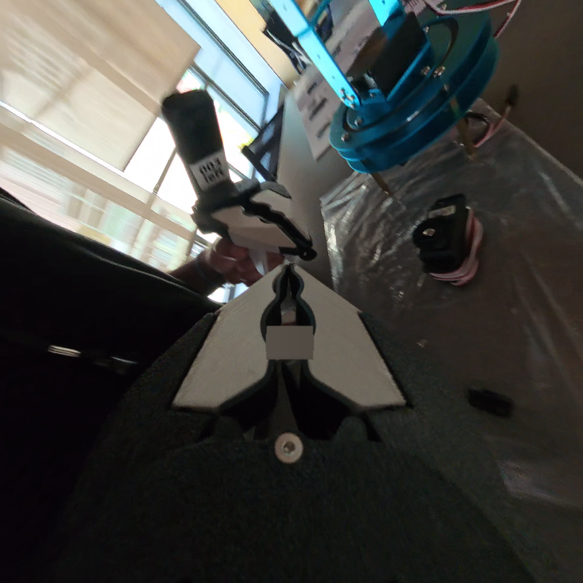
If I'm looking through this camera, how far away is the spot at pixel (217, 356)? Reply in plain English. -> The distance between the camera and the spot at pixel (217, 356) comes out to 7.7 cm.
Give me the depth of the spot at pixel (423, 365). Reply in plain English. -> The distance from the camera to the spot at pixel (423, 365) is 7.4 cm.
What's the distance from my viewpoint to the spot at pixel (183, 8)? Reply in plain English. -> Judging by eye, the spot at pixel (183, 8) is 329.3 cm from the camera.
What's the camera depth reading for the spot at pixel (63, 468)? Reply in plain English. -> The distance between the camera and the spot at pixel (63, 468) comes out to 19.2 cm.
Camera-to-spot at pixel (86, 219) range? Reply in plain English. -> From the lens, the spot at pixel (86, 219) is about 177.7 cm away.
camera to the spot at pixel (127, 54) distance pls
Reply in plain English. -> The spot at pixel (127, 54) sits 213.4 cm from the camera.
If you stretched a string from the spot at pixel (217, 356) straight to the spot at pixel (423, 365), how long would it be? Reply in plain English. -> The direct distance between the spot at pixel (217, 356) and the spot at pixel (423, 365) works out to 6.3 cm.
